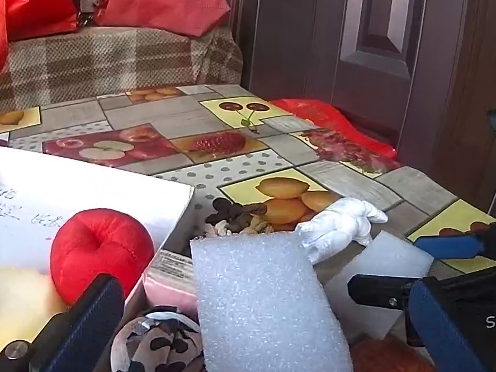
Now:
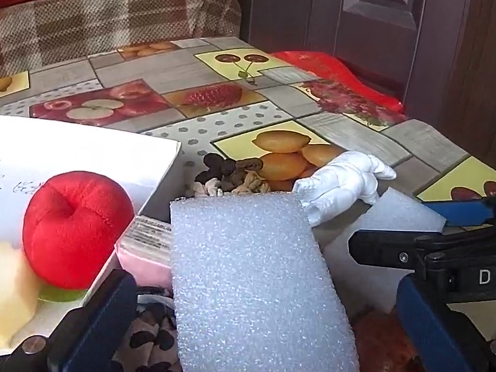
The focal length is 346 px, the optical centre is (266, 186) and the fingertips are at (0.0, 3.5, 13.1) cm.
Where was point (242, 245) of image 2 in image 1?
[253, 275]
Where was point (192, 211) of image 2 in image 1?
[210, 247]
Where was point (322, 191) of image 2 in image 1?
[320, 233]
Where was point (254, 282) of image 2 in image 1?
[264, 303]
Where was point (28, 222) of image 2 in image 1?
[57, 251]
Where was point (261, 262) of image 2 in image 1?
[269, 288]
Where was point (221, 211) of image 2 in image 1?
[234, 247]
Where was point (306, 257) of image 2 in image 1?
[306, 283]
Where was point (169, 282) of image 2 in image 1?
[191, 304]
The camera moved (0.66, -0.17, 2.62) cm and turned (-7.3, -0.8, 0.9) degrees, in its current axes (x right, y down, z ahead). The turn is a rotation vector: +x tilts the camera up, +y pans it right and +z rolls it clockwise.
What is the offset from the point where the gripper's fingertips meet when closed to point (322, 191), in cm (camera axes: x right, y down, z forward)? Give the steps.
In image 1: (320, 233)
Lens distortion: small
Corrected for the turn = (320, 233) rotated by (7.3, 0.8, -0.9) degrees = (325, 188)
Parallax in x = 325 - 322 = 3 px, too small to triangulate
Depth by eye ~ 21.8 cm
Right of the camera = (x - centre x) * depth / focal length = (322 - 266) * 21.8 / 346 = 3.5 cm
Down from the camera = (y - centre y) * depth / focal length = (191 - 186) * 21.8 / 346 = 0.3 cm
Offset = (right, down, depth) - fingertips = (3.5, 0.3, 21.8) - (0.0, 3.5, 13.1) = (3.5, -3.2, 8.7) cm
Between the fingers? no
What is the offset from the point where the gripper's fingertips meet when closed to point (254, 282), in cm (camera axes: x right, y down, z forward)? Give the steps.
In image 1: (264, 303)
Lens distortion: too large to triangulate
Depth by eye ~ 10.9 cm
Right of the camera = (x - centre x) * depth / focal length = (254 - 266) * 10.9 / 346 = -0.4 cm
Down from the camera = (y - centre y) * depth / focal length = (282 - 186) * 10.9 / 346 = 3.0 cm
Offset = (right, down, depth) - fingertips = (-0.4, 3.0, 10.9) - (0.0, 3.5, 13.1) = (-0.4, -0.5, -2.2) cm
Between the fingers? yes
